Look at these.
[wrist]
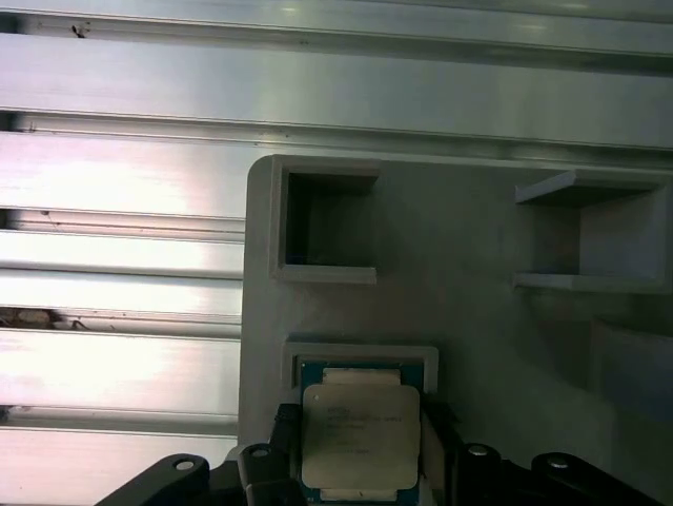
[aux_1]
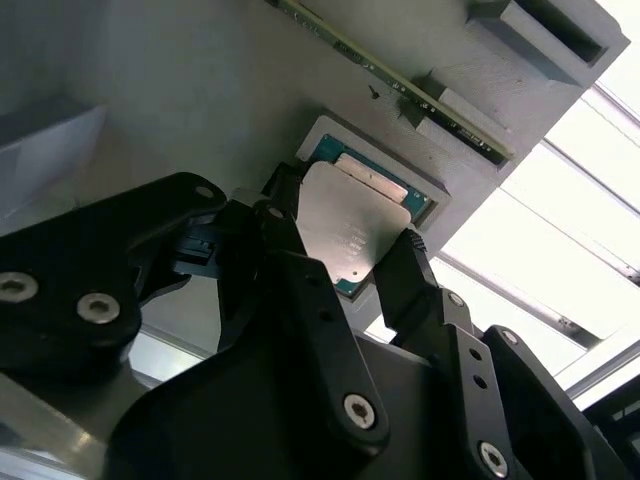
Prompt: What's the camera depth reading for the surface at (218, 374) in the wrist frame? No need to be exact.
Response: Roughly 17cm from the viewpoint.

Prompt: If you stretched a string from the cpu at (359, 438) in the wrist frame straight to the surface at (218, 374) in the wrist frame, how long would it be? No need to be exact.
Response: Around 6cm, point to point.

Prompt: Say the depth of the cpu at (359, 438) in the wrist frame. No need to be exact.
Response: That's 15cm.

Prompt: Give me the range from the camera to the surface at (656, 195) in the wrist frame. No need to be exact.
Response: It's 13cm away.

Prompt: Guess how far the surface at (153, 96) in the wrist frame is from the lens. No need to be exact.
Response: 17cm or so.

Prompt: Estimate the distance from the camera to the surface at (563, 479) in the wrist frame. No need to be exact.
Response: Approximately 10cm.

